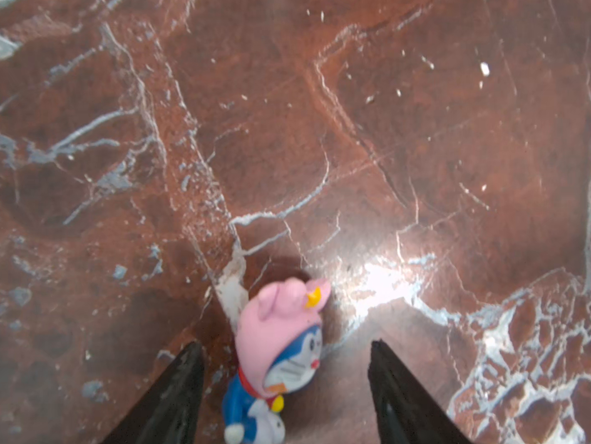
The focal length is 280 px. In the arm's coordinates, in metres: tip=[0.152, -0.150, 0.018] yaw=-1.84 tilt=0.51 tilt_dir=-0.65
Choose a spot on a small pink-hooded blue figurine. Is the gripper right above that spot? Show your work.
Small pink-hooded blue figurine: at (277, 362)
Going straight down, the gripper lands at: (283, 361)
Gap right in the image: about -0.005 m
Gap up in the image: about 0.008 m
Image right, in the arm's axes = (cos(yaw), sin(yaw)) = (cos(-1.84), sin(-1.84)) = (-0.266, -0.964)
Image up, in the arm's axes = (-sin(yaw), cos(yaw)) = (0.964, -0.266)
Move = gap right * image right + gap up * image up = -0.005 * (-0.266, -0.964) + 0.008 * (0.964, -0.266) = (0.009, 0.003) m
Goal = tip + move = (0.152, -0.150) + (0.009, 0.003) = (0.161, -0.147) m
Distance to move = sqrt(0.009^2 + 0.003^2) = 0.009 m
Lined up (within 0.02 m)? 0.009 < 0.02, so yes
